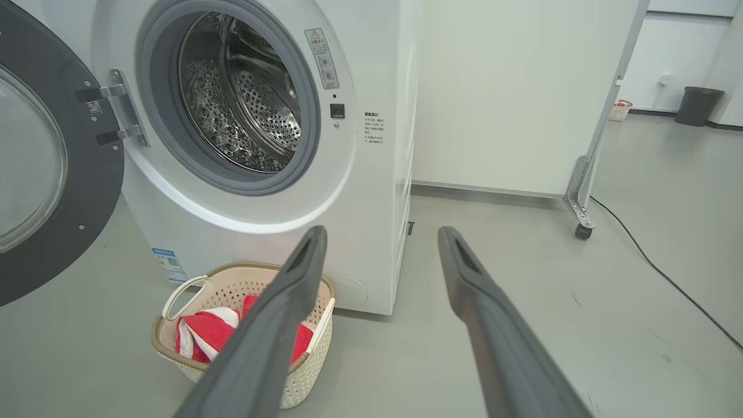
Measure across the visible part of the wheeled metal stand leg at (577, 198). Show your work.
Real span: about 24.7 cm
Opposite edges: (575, 165), (581, 238)
Span in the image = sqrt((581 - 575)^2 + (238 - 165)^2) = 73 px
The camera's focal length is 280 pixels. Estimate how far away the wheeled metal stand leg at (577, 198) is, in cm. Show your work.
Depth = focal length * real span / span in the image = 280 * 24.7 / 73 = 94.7 cm
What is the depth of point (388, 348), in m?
0.59
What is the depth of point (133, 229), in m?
0.96
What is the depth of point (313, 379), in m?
0.49
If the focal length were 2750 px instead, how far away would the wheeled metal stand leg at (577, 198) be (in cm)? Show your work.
Depth = focal length * real span / span in the image = 2750 * 24.7 / 73 = 930.5 cm
